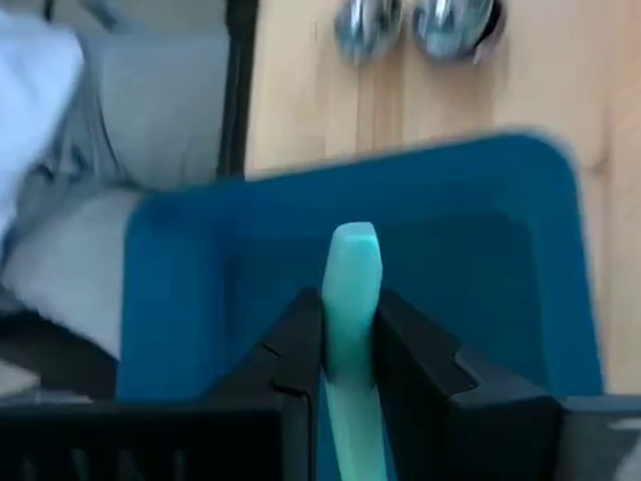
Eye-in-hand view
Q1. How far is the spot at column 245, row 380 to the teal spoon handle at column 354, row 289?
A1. 3.6 centimeters

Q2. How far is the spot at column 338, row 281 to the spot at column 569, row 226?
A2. 8.8 centimeters

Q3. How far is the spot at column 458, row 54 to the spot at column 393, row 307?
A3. 15.1 centimeters

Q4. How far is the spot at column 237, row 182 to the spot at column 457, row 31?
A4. 12.3 centimeters

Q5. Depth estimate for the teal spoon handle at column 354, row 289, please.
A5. 9.2 centimeters

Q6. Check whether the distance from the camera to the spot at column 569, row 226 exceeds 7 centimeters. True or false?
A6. true

